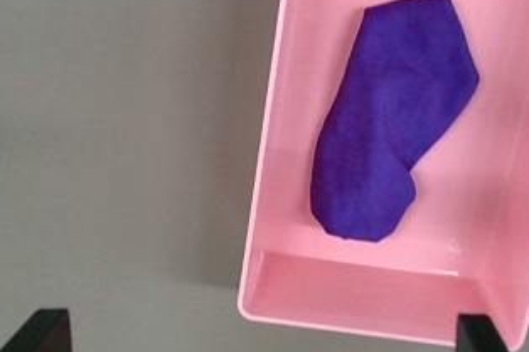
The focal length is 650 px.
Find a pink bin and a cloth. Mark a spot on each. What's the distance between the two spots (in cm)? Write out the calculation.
Pink bin: pixel (376, 310), depth ≈ 56.6 cm
Cloth: pixel (390, 117), depth ≈ 56.6 cm
Difference in the image plane ≈ 16.9 cm
Depth difference = 56.6 - 56.6 = 0.0 cm
Total distance = √(difference in the image plane² + depth difference²) = √(16.9² + 0.0²) = 16.9 cm
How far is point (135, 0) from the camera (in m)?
0.568
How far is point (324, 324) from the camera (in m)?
0.537
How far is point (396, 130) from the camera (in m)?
0.570
